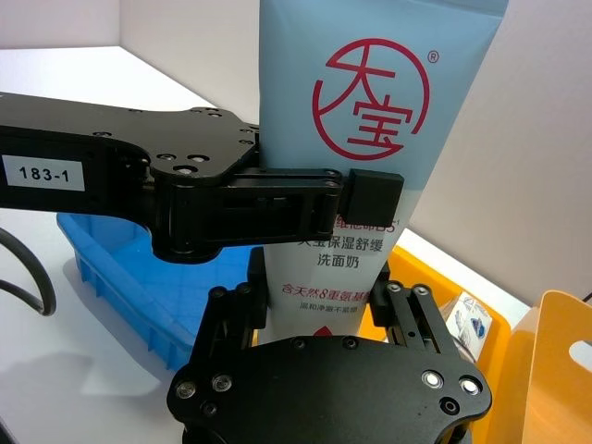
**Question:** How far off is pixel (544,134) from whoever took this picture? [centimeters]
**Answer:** Somewhere near 40.3cm.

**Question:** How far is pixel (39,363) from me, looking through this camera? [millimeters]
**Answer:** 277mm, roughly.

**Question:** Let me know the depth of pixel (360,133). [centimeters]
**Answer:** 11.4cm.

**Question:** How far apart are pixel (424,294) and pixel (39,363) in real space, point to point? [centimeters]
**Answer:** Close to 29.2cm.

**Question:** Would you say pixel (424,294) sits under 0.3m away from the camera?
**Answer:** yes

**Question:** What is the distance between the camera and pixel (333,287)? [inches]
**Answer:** About 5.8in.

